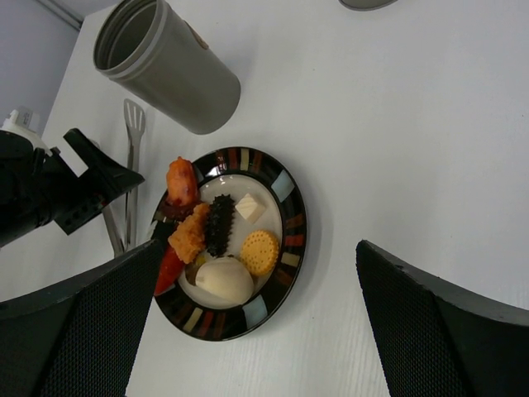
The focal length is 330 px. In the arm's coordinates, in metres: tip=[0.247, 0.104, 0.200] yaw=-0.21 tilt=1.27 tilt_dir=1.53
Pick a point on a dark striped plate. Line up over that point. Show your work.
Dark striped plate: pixel (204, 322)
Where the gripper would land: (358, 284)
Offset right in the image ~ -0.167 m
Offset up in the image ~ -0.033 m
Image right, in the arm's axes = (cos(yaw), sin(yaw)) = (cos(-0.21), sin(-0.21)) = (0.978, -0.208)
Image up, in the arm's axes = (-sin(yaw), cos(yaw)) = (0.208, 0.978)
Move = offset right * image right + offset up * image up = -0.167 * (0.978, -0.208) + (-0.033) * (0.208, 0.978) = (-0.170, 0.002) m
New position = tip + move = (0.247, 0.104) + (-0.170, 0.002) = (0.077, 0.106) m
Distance to move = sqrt((-0.170)**2 + 0.002**2) = 0.170 m
Lined up to begin with (within 0.02 m)? 0.170 >= 0.02, so no
